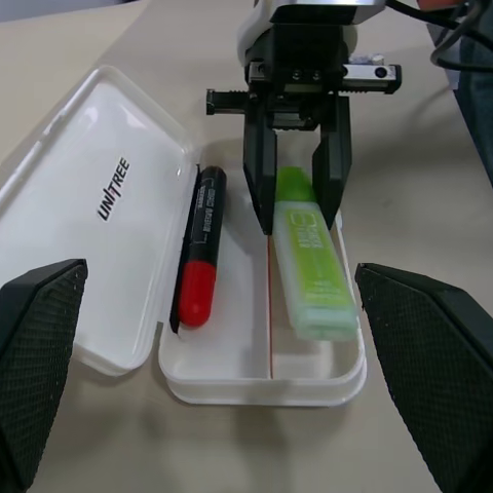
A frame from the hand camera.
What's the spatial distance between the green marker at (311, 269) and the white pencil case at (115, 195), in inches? 4.2 in.
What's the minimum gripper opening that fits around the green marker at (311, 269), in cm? 2.6 cm.
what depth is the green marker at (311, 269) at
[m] 0.173 m.
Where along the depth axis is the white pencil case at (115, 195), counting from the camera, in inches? 8.4 in.
